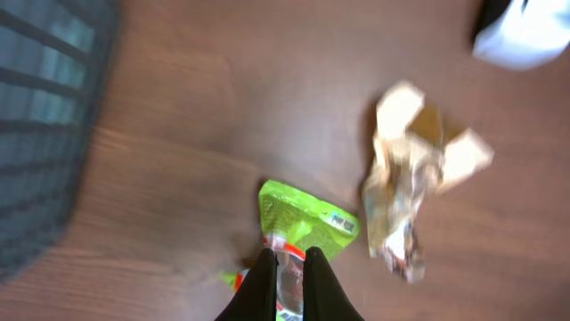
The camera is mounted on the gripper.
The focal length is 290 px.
The camera sees the spot at (158, 266) at a depth of 39.1 centimeters.
The camera sees the spot at (183, 188) at a depth of 38.8 centimeters.
The camera sees the spot at (26, 254) at a depth of 28.3 centimeters.
The camera sees the spot at (291, 89) at a depth of 39.1 centimeters.
The camera sees the spot at (536, 79) at a depth of 41.4 centimeters.
